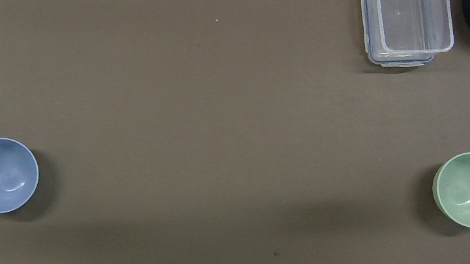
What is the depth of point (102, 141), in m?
0.857
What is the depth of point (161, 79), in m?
0.877
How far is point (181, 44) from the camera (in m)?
0.884
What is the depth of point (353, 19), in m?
0.885
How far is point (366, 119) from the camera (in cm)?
86.5
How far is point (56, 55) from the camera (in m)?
0.881
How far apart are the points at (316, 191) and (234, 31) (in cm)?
35.0
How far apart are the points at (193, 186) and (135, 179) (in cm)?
11.0
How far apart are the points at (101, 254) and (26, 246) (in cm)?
14.2
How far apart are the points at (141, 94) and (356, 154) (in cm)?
43.0
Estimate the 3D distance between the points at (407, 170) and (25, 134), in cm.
73.3
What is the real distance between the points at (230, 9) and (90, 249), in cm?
53.8
